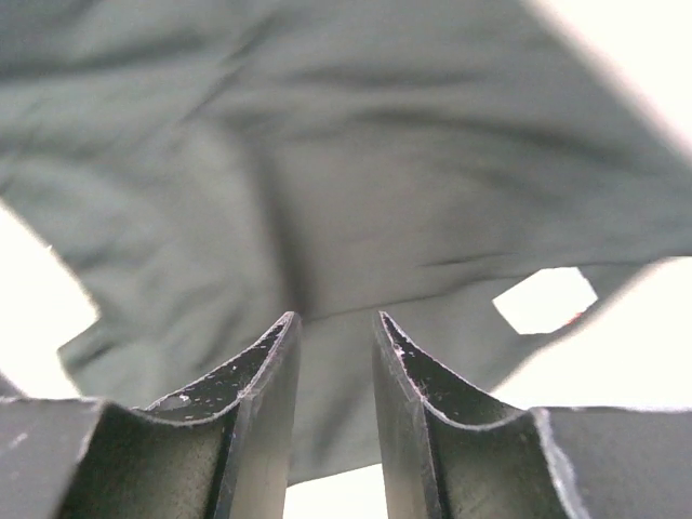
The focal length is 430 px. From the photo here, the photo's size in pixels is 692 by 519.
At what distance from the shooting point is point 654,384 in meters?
0.215

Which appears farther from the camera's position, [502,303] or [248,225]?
[248,225]

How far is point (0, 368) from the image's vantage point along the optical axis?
35.0 centimetres

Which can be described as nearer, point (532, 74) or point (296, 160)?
point (532, 74)

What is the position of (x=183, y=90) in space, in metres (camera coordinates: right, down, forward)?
(-0.093, -0.098, 0.239)

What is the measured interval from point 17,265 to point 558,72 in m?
0.372

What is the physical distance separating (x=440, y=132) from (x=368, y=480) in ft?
0.735

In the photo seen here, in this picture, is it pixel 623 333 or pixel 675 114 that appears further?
pixel 623 333

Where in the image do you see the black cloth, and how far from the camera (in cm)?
[325, 162], 22.9 cm

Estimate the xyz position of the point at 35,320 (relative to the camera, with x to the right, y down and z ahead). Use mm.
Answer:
(-239, 44, 322)

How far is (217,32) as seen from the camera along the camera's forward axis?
225mm

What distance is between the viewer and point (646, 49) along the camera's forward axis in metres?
0.181

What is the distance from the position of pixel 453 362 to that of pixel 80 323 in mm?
266

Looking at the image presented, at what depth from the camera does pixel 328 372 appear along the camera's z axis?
262 mm

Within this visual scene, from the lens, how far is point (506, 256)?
0.216 metres

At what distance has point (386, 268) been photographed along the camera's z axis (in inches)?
9.29

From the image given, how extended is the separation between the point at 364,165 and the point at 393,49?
5.8cm

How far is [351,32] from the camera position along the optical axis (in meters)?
0.208
